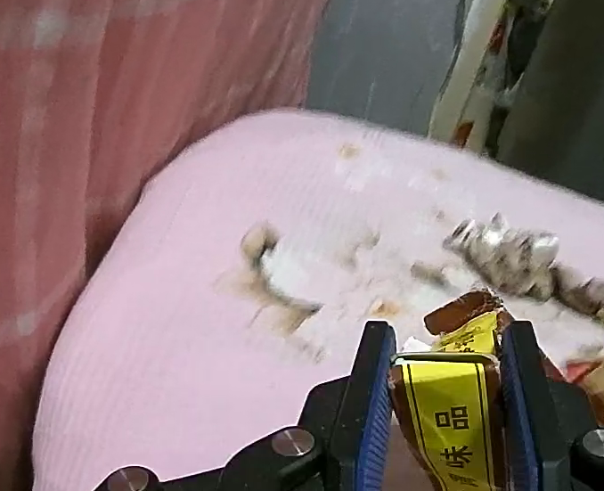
1. If I'm looking through this camera, how far away is pixel (261, 211), in cm?
28.5
2. Tell me the distance between pixel (526, 274) and pixel (261, 211). In cm, please.
14.4
3. Is pixel (333, 306) nearer to the camera than pixel (261, 169), or the other way round?
pixel (333, 306)
4. Tell me the distance from the viewpoint to pixel (526, 274). In cm, please.
27.4
5. Quick one: how much further out is pixel (466, 125) than pixel (195, 196), in cm?
138.1
6. How far from pixel (261, 169) is pixel (195, 196), in cm?
5.1
7. camera to pixel (12, 320) distance pls
In cm, please.
18.4
8. If I drew a straight line from pixel (12, 320) to pixel (333, 306), how long would it be, in cm?
13.4
